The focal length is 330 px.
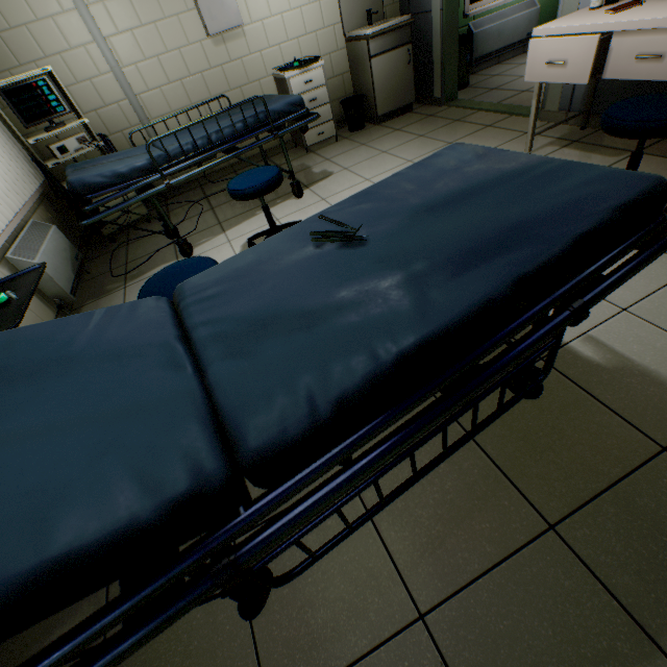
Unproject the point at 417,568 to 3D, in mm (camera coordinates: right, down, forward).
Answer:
(274, 767, 1088)

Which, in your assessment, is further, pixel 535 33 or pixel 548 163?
pixel 535 33

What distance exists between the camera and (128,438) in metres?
0.63

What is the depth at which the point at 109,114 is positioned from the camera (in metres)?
3.76

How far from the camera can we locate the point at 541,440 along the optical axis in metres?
1.27

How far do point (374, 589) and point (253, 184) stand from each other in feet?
7.72

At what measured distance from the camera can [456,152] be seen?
125 centimetres

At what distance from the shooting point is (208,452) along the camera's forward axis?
0.60 meters

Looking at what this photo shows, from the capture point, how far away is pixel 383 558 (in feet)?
3.70

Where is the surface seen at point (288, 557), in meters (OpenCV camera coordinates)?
(-0.16, 0.80, 1.20)

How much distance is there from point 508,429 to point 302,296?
3.32 feet

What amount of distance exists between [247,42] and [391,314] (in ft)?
15.5

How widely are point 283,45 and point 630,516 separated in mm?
5289

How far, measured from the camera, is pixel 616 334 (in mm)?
1504

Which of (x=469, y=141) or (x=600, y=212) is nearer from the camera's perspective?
(x=600, y=212)

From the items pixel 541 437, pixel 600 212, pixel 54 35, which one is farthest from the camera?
pixel 54 35

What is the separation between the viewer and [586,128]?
2988 millimetres

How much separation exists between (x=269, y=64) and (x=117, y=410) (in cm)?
488

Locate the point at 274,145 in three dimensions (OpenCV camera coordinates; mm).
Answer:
(-819, -2615, 4637)

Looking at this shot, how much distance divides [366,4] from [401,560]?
18.8ft

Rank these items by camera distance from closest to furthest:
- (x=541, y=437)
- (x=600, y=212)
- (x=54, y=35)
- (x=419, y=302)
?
1. (x=419, y=302)
2. (x=600, y=212)
3. (x=541, y=437)
4. (x=54, y=35)

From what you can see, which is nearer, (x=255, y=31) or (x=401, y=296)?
(x=401, y=296)

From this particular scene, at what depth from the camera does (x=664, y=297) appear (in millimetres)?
1576
